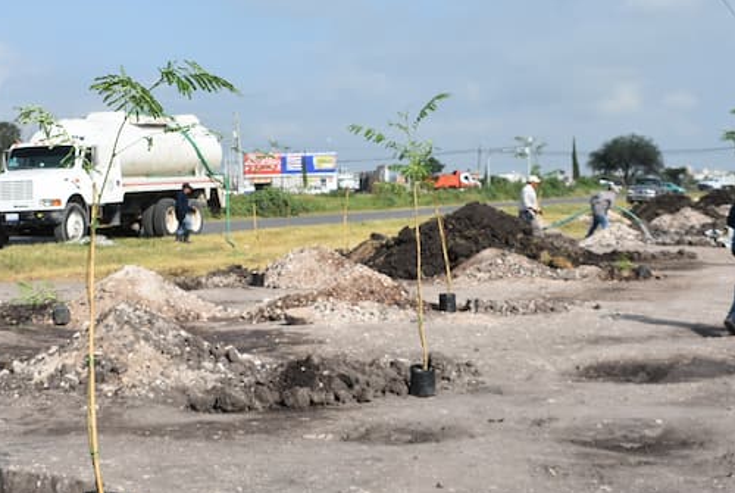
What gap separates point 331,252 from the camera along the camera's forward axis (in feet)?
73.6

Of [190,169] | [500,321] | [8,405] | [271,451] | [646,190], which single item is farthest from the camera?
[646,190]

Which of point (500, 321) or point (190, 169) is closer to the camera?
point (500, 321)

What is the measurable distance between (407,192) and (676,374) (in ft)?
13.3

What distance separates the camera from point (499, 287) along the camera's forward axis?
2116 centimetres

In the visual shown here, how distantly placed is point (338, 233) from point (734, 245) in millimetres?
21119

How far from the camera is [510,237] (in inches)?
1006

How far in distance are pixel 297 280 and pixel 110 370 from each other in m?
10.4

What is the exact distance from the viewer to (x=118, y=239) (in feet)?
109

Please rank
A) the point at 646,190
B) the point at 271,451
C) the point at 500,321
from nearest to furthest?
the point at 271,451 → the point at 500,321 → the point at 646,190

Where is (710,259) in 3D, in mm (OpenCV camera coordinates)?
(7752, 294, 27779)

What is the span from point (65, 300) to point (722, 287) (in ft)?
35.7

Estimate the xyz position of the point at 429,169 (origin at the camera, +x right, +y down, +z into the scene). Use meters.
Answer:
(0.67, -0.82, 12.99)

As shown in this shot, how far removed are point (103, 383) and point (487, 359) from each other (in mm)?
4261

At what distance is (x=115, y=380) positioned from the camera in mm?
10723

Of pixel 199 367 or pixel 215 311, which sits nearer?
pixel 199 367

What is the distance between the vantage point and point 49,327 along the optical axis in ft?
50.8

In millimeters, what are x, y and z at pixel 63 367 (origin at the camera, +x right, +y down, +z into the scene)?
(-2803, 1115, 10977)

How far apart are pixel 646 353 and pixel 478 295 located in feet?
21.8

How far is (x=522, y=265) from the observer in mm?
22868

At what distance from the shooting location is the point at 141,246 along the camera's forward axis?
28640 millimetres

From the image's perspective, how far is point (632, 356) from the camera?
13.2 metres

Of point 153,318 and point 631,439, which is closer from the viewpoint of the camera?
point 631,439
